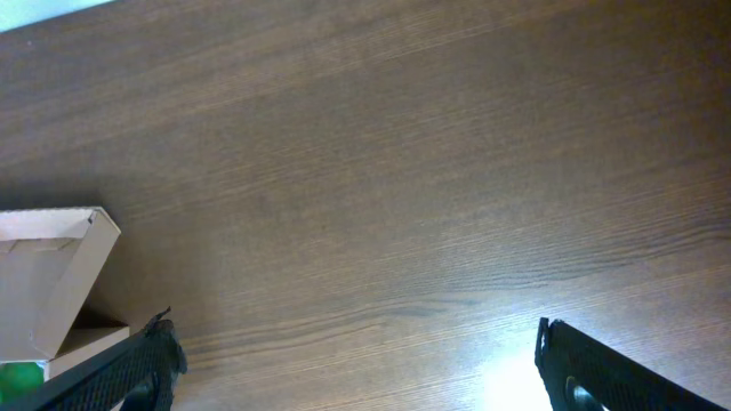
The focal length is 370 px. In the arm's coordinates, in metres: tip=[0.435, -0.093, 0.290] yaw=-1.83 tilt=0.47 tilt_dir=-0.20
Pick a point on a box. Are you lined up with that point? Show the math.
Box: at (57, 241)
Where the gripper would land: (372, 247)
Error right in the image ≈ -0.336 m
Error up in the image ≈ 0.005 m
Image right, in the arm's axes = (cos(yaw), sin(yaw)) = (cos(-1.83), sin(-1.83)) = (-0.256, -0.967)
Image up, in the arm's axes = (-sin(yaw), cos(yaw)) = (0.967, -0.256)
Move = error right * image right + error up * image up = -0.336 * (-0.256, -0.967) + 0.005 * (0.967, -0.256) = (0.091, 0.324) m
Goal = tip + move = (0.435, -0.093) + (0.091, 0.324) = (0.526, 0.231) m
Length of the move = sqrt(0.091^2 + 0.324^2) = 0.337 m
Lined up (within 0.02 m)? 0.337 >= 0.02, so no
